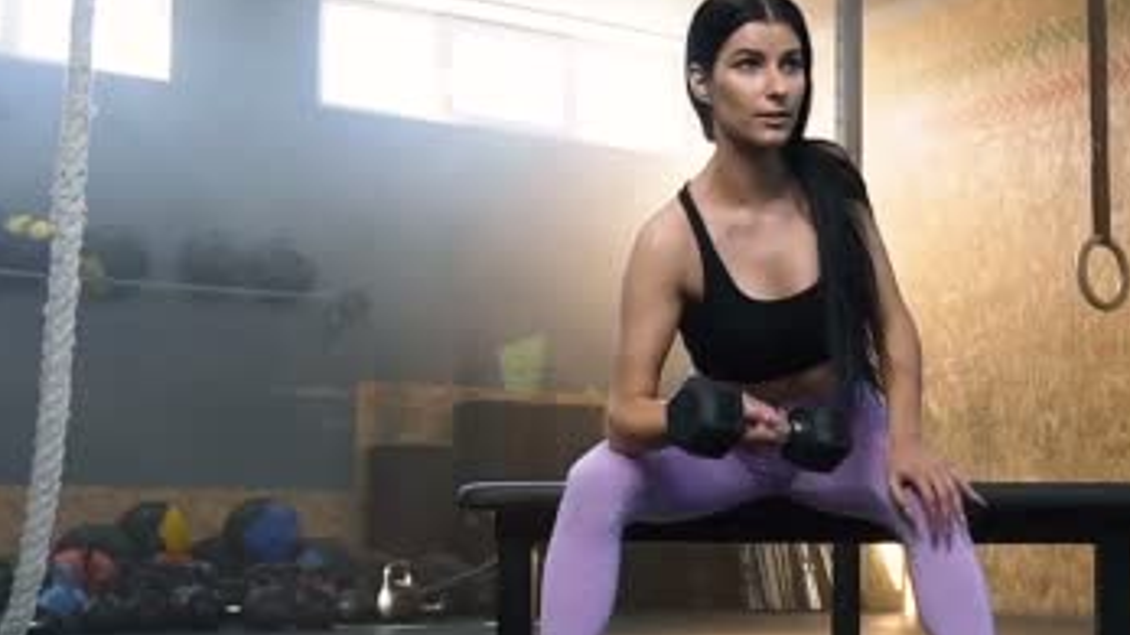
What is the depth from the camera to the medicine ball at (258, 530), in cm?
648.4
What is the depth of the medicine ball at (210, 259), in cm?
716.4
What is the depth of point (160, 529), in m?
6.449
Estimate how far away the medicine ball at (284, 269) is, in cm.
730.1
